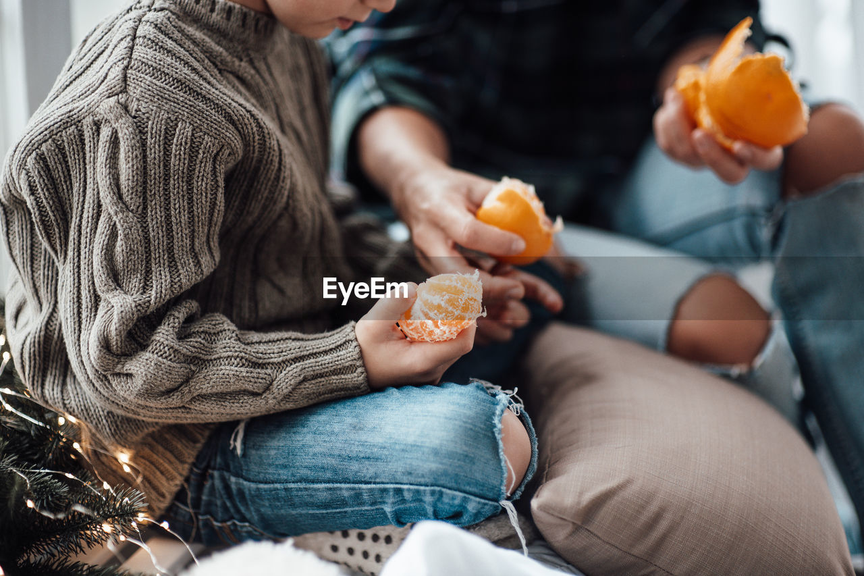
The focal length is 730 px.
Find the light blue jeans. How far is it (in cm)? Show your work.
Position in the image: (352, 465)
Edges: (175, 499), (533, 434)
Span in pixels = √((533 - 175)² + (499 - 434)²) = 364 px
Physical span ≈ 26.0 cm
Distance = focal length × physical span / span in pixels = 730 × 26.0 / 364 = 52.1 cm
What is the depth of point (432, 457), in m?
0.50
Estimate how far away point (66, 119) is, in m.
0.47
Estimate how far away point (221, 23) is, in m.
0.54
